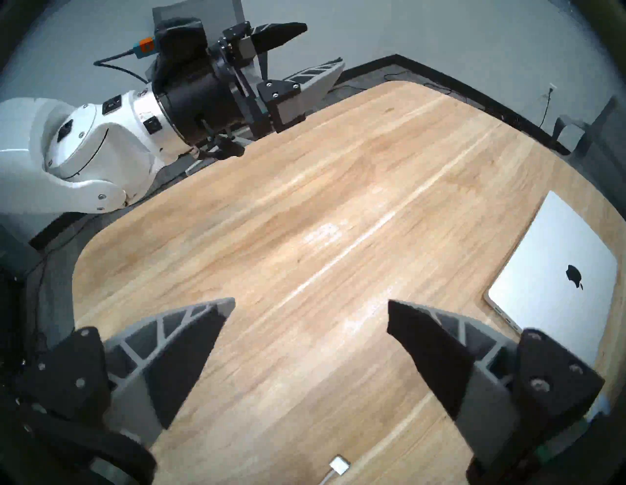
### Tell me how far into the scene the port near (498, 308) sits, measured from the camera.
~27.6 centimeters

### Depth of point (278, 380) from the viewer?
~25.6 centimeters

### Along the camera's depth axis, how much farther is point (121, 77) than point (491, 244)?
~70.1 centimeters

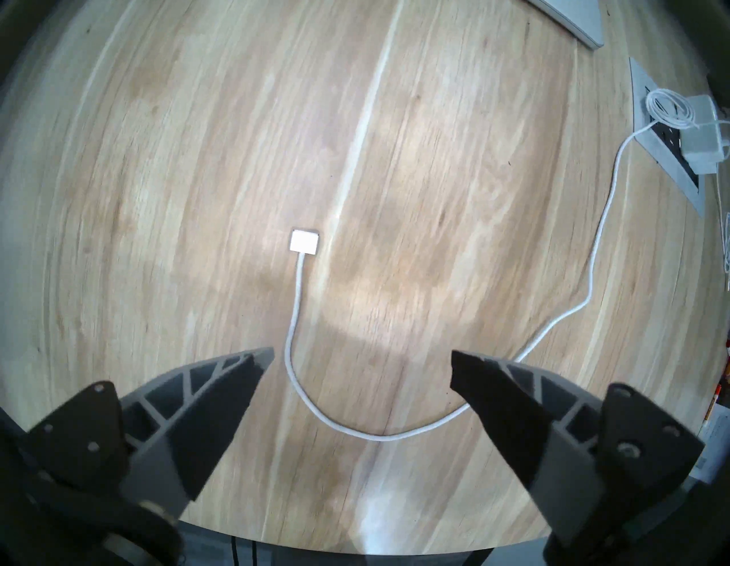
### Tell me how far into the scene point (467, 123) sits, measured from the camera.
~18.9 centimeters

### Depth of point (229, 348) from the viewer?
~17.8 centimeters

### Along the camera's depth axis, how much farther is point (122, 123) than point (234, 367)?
~6.4 centimeters

